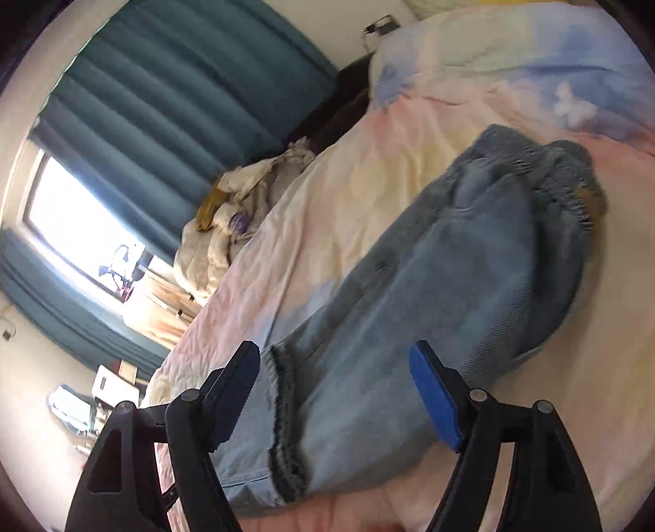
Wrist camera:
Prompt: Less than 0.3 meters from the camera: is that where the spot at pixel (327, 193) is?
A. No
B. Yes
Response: A. No

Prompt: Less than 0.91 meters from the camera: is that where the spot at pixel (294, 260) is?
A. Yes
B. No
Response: A. Yes

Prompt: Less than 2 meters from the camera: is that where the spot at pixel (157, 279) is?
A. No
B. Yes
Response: B. Yes

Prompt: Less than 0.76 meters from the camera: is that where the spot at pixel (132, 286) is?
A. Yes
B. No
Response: B. No

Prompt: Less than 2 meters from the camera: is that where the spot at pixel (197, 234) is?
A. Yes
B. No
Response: A. Yes

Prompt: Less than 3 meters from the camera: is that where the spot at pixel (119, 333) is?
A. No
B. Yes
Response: B. Yes

